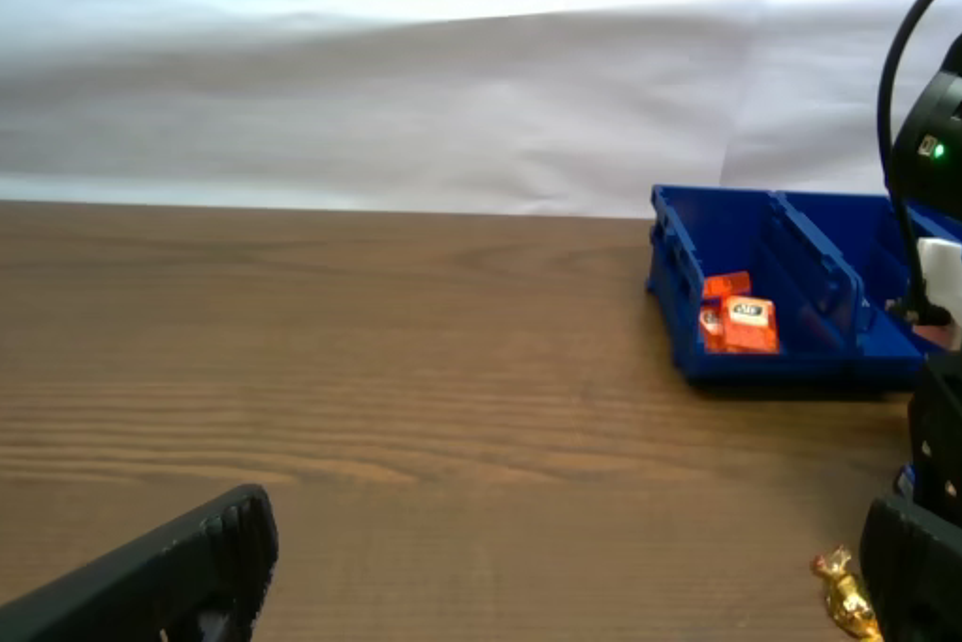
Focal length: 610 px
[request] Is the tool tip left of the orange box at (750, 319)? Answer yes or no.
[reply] yes
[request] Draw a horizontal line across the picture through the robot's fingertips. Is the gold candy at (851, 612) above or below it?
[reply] In the picture, the gold candy at (851, 612) is below the robot's fingertips.
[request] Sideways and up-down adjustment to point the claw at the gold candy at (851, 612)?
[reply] Move 12.3 cm to the right and 16.5 cm down.
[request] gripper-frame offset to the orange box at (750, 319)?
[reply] Using the gripper's own axes, the move from the fingertips to the orange box at (750, 319) is 11.1 cm to the right, 11.8 cm down and 30.0 cm forward.
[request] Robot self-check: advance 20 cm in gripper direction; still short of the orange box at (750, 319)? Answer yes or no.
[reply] yes
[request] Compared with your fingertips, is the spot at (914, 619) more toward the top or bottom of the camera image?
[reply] The spot at (914, 619) is nearer the bottom of the camera image than the fingertips.
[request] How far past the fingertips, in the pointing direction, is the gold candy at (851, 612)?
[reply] About 11.5 cm.
